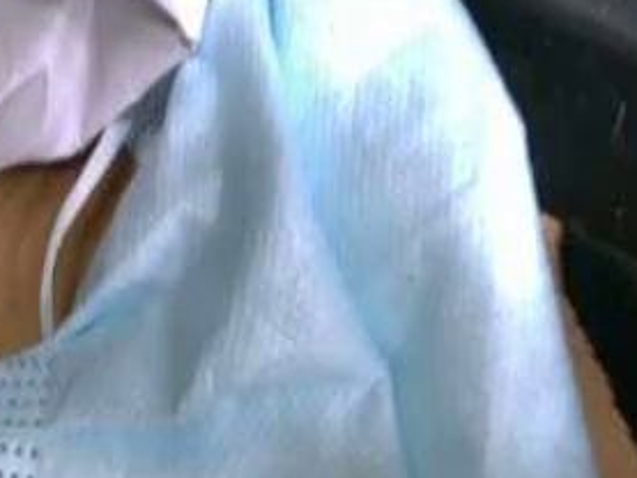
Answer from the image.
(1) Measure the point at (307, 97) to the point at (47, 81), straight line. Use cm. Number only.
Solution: 4.2
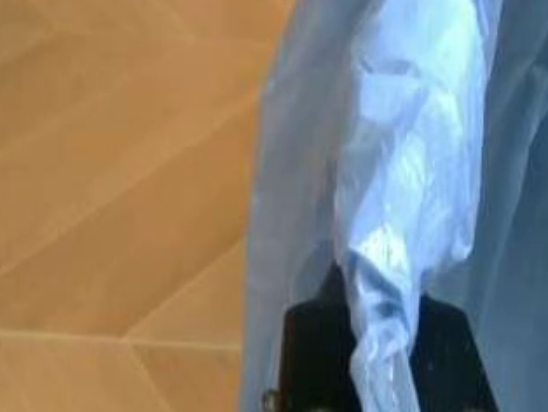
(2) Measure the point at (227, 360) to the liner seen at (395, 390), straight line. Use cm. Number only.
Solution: 48.0
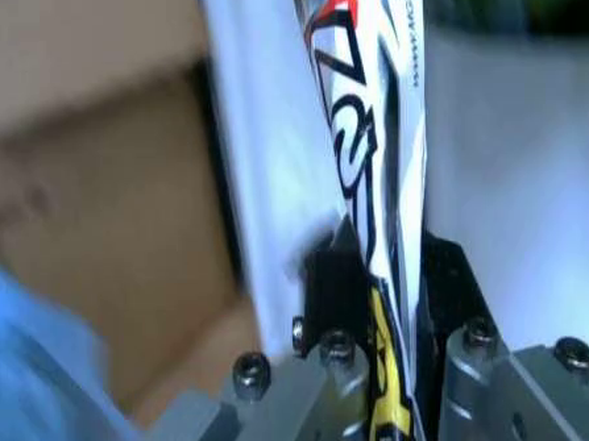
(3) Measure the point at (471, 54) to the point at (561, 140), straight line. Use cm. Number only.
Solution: 10.5
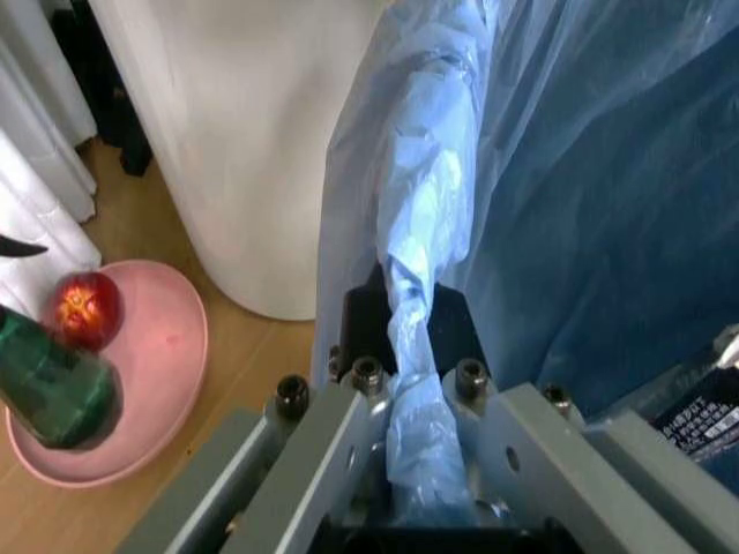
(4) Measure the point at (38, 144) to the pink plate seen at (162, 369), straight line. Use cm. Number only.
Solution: 24.6
